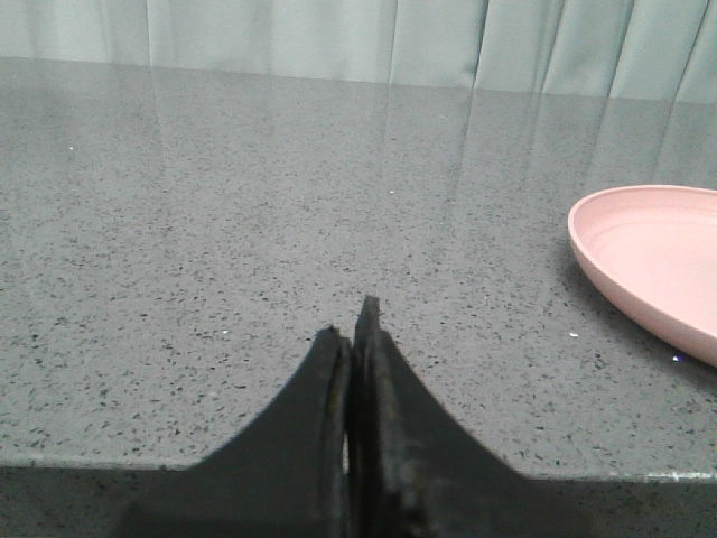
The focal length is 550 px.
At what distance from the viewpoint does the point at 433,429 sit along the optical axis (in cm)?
7.8

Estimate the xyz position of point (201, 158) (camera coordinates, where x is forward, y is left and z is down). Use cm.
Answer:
(43.8, 12.6, -6.8)

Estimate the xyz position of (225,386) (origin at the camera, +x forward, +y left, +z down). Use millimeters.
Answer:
(210, 51, 54)

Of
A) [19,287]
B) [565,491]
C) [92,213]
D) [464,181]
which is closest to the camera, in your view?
[565,491]

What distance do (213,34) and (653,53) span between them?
59.1 centimetres

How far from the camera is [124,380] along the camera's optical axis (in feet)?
0.689

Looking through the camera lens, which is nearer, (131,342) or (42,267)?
(131,342)

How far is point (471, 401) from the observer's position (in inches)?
8.33

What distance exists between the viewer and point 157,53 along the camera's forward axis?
0.736 metres

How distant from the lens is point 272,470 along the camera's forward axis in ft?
0.217

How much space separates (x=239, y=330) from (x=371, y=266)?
0.286ft

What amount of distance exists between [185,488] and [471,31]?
0.756 metres

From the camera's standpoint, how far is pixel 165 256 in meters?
0.296

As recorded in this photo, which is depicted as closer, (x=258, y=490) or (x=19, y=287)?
(x=258, y=490)

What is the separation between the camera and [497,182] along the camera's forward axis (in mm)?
434

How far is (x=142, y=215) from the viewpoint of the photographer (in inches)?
13.33

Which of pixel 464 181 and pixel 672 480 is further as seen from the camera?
pixel 464 181

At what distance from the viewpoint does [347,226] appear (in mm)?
343

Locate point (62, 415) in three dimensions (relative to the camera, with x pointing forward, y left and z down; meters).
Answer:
(0.193, 0.103, 0.060)

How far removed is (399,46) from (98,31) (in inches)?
15.54

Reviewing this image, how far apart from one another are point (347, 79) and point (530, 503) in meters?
0.741

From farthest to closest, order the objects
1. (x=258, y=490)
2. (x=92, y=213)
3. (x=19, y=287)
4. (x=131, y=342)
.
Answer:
(x=92, y=213) > (x=19, y=287) > (x=131, y=342) > (x=258, y=490)

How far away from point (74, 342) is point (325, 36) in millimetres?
599
